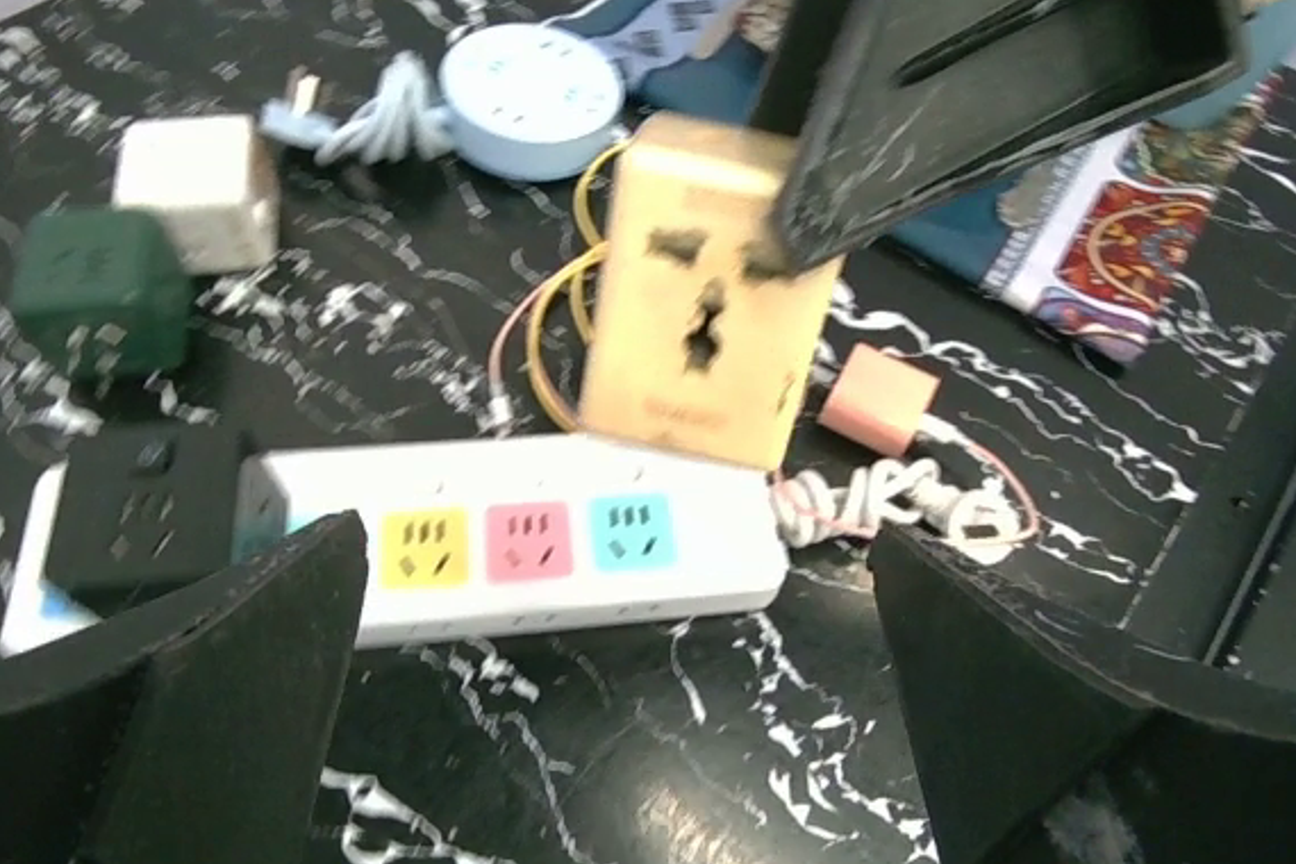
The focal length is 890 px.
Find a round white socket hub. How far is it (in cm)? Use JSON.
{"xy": [533, 94], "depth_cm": 48.9}
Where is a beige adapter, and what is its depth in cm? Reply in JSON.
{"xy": [705, 335], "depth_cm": 18.5}
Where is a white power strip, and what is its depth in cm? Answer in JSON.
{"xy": [524, 533], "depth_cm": 36.1}
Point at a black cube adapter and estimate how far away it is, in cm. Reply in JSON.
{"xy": [164, 505], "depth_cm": 29.4}
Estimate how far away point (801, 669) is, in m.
0.372
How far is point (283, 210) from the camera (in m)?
0.479
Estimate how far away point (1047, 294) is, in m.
0.469
